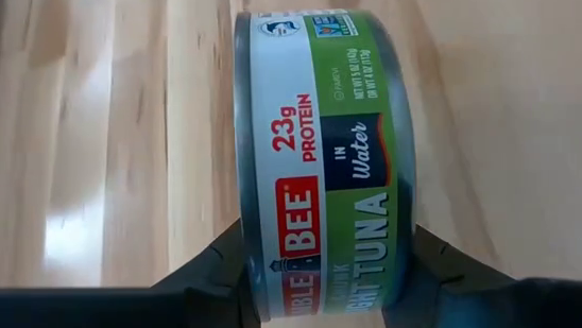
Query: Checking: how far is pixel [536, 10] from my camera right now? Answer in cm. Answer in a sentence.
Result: From the lens, pixel [536, 10] is about 14.2 centimetres away.
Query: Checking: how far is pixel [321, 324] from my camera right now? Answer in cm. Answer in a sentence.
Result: From the lens, pixel [321, 324] is about 13.9 centimetres away.
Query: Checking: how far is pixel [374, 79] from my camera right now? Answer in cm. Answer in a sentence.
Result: From the lens, pixel [374, 79] is about 6.4 centimetres away.
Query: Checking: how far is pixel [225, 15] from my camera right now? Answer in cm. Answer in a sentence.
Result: From the lens, pixel [225, 15] is about 19.9 centimetres away.
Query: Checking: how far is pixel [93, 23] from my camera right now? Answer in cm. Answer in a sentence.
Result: From the lens, pixel [93, 23] is about 23.8 centimetres away.
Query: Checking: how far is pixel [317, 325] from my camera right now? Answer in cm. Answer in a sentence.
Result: From the lens, pixel [317, 325] is about 14.0 centimetres away.
